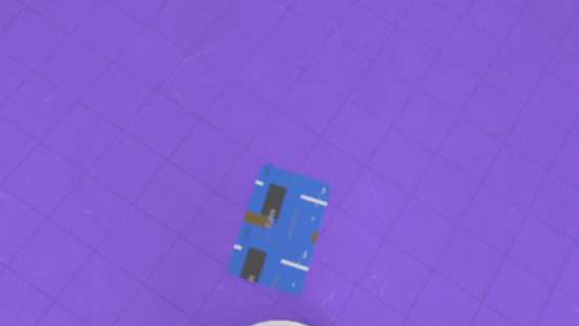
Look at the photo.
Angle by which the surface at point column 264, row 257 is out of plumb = 90°
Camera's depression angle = 67°
